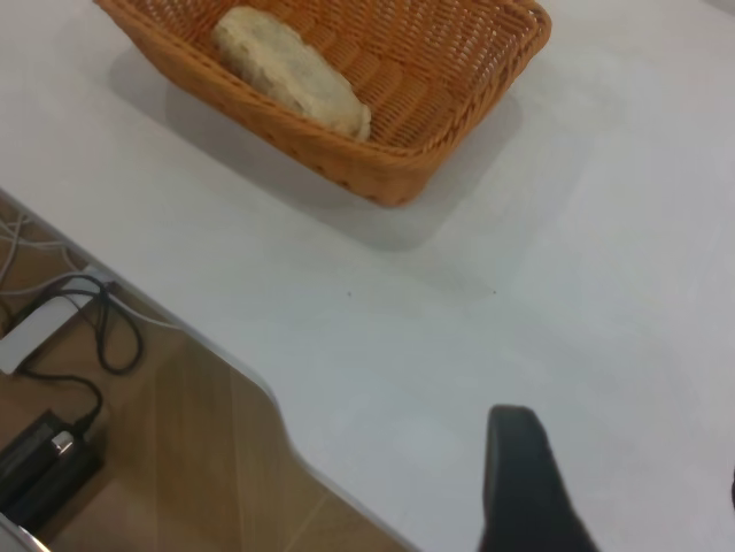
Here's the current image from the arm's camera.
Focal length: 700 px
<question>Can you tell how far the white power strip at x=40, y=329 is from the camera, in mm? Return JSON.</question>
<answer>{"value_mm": 1450}</answer>
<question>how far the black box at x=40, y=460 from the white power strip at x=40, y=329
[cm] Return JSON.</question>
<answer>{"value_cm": 29.5}</answer>
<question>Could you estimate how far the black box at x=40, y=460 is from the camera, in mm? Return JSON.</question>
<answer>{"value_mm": 1277}</answer>
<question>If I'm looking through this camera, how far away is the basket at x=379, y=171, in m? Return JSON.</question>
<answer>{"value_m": 0.445}</answer>
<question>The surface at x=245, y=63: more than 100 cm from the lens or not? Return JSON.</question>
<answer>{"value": false}</answer>
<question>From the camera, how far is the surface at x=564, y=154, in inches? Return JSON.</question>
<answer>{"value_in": 22.1}</answer>
